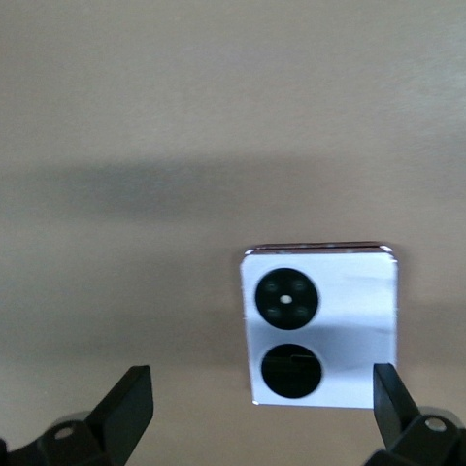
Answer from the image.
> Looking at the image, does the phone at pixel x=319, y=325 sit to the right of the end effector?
Yep
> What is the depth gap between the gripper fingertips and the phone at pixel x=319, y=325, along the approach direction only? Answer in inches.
0.9 inches
